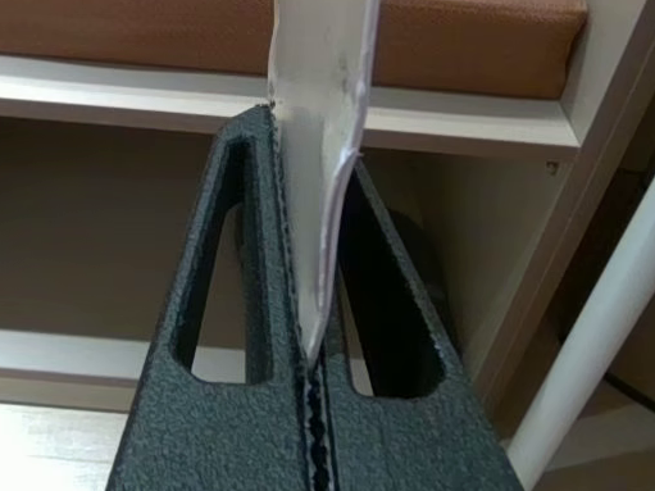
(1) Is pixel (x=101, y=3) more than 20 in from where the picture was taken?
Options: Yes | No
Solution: Yes
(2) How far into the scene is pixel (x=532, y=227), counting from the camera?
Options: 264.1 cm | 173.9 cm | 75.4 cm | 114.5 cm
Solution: 75.4 cm
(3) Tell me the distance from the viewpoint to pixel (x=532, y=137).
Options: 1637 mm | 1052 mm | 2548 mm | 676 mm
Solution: 676 mm
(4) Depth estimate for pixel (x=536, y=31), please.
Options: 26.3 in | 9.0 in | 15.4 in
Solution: 26.3 in
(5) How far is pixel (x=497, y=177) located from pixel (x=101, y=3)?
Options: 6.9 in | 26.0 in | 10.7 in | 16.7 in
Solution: 16.7 in
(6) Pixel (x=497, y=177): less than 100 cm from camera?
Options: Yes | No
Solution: Yes
